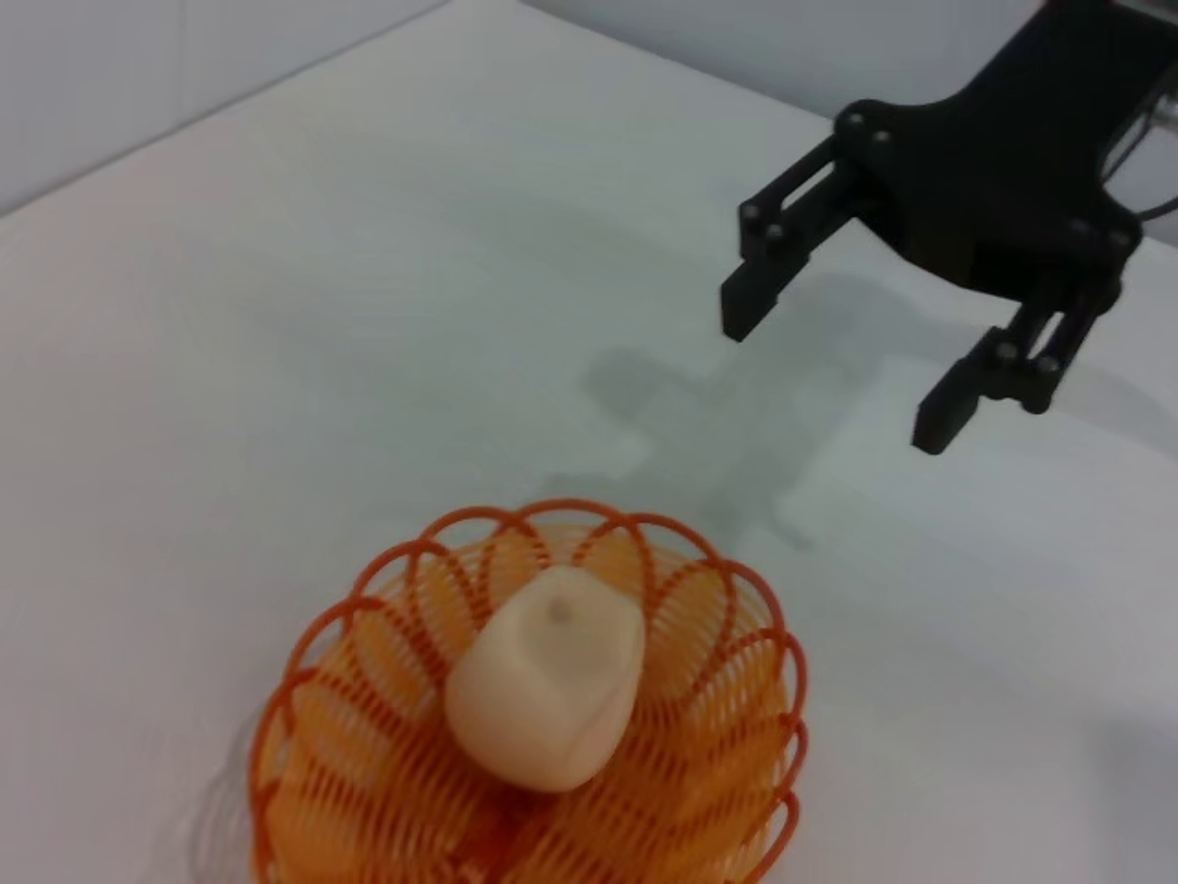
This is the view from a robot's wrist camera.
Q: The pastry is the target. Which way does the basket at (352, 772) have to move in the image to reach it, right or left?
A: right
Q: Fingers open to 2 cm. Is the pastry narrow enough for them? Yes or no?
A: no
